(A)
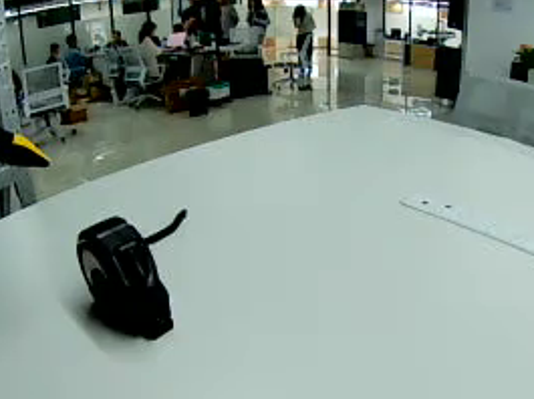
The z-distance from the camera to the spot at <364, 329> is 0.33 m.
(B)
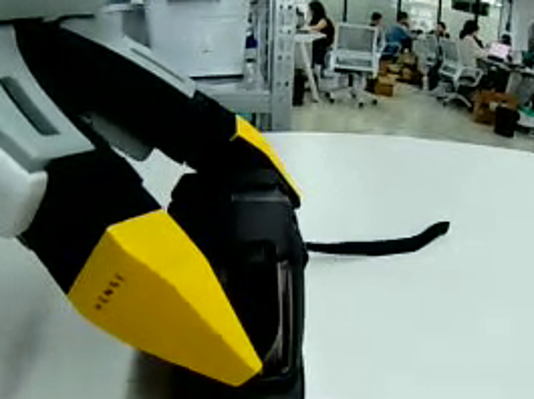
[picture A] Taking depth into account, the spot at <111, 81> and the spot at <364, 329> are 5.73 m apart.
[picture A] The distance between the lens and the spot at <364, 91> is 5.17 m.
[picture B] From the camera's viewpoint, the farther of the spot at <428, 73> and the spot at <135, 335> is the spot at <428, 73>.
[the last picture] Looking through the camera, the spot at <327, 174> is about 0.39 m away.
